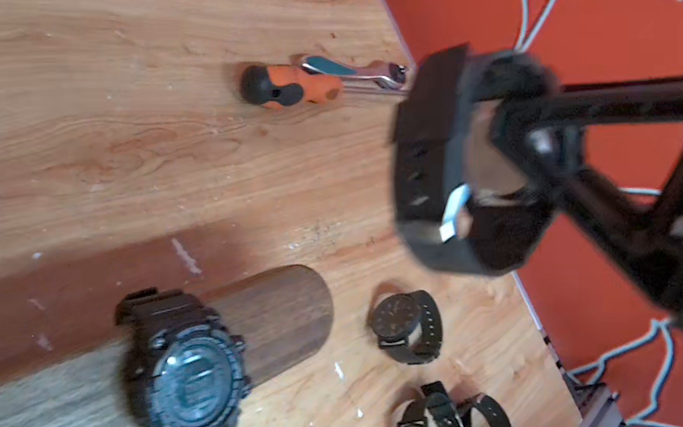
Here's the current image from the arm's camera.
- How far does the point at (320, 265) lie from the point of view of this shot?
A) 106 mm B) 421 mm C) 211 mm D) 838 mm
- B
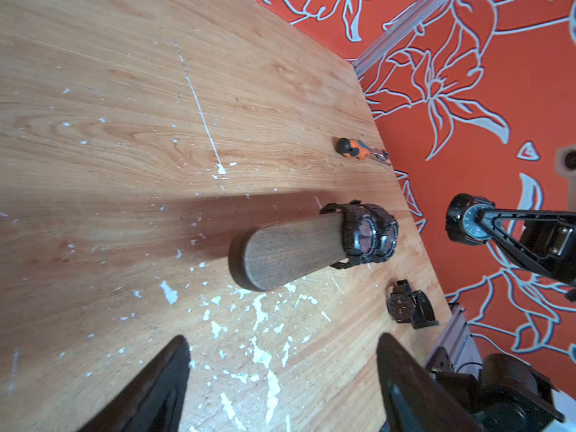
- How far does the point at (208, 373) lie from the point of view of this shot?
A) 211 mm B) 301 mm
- A
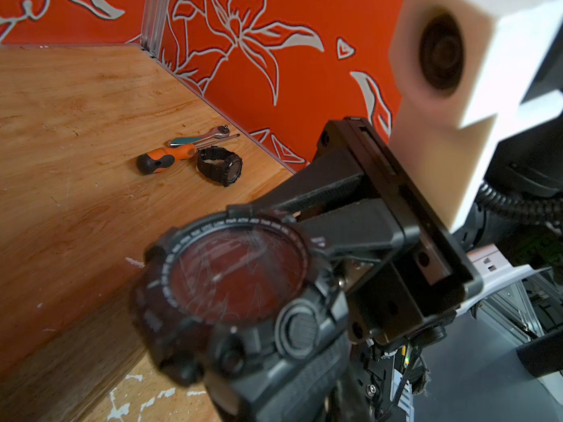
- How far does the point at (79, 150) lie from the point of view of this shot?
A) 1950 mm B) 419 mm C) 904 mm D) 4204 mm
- B
